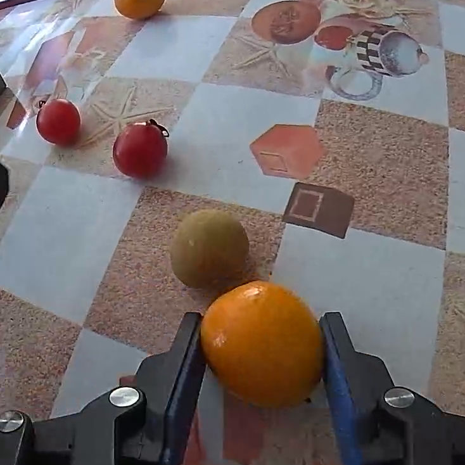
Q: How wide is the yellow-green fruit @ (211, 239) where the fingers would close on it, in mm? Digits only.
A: 27
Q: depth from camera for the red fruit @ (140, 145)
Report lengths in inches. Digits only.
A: 5.9
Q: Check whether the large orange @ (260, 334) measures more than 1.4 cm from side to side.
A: yes
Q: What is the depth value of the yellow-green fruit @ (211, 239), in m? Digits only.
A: 0.127
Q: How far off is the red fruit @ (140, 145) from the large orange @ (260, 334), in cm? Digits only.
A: 9.1
